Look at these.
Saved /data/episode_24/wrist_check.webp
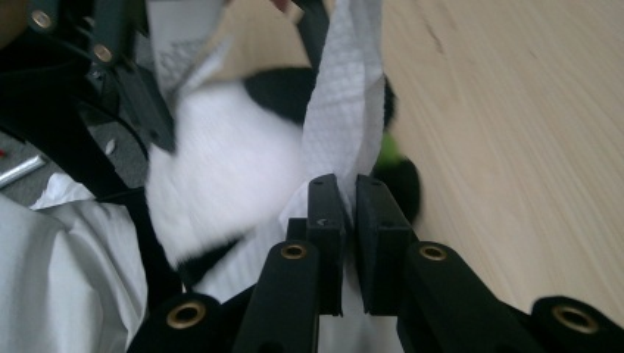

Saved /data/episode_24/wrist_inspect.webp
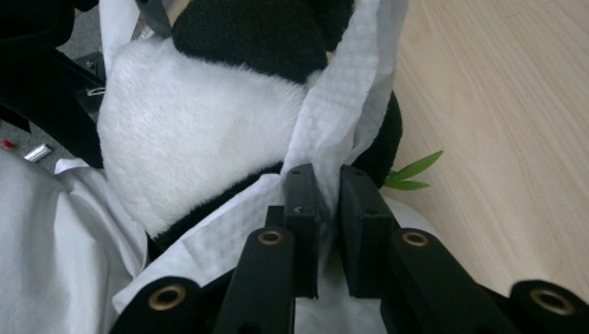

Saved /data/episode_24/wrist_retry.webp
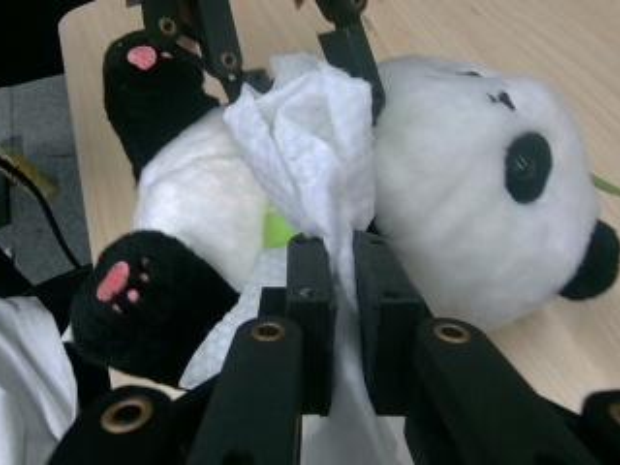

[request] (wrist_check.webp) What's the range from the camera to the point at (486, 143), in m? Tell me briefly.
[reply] That's 0.266 m.
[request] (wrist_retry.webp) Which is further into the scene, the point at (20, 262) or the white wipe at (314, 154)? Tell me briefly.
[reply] That's the point at (20, 262).
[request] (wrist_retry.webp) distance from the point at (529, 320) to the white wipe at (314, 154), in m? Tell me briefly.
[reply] approx 0.186 m
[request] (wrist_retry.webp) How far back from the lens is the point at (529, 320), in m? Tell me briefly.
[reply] It's 0.227 m away.
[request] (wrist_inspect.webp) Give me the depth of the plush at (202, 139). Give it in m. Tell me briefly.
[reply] The plush at (202, 139) sits about 0.138 m away.
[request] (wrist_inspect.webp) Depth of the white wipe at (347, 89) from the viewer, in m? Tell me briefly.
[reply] Approximately 0.101 m.
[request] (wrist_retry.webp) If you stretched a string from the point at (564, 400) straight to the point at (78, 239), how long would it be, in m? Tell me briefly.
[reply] Around 1.167 m.
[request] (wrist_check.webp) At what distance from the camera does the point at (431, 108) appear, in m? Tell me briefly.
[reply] About 0.287 m from the camera.
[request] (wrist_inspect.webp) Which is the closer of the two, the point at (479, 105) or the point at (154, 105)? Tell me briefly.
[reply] The point at (154, 105) sits closer.
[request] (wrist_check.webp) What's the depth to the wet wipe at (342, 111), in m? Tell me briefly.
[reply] 0.112 m.
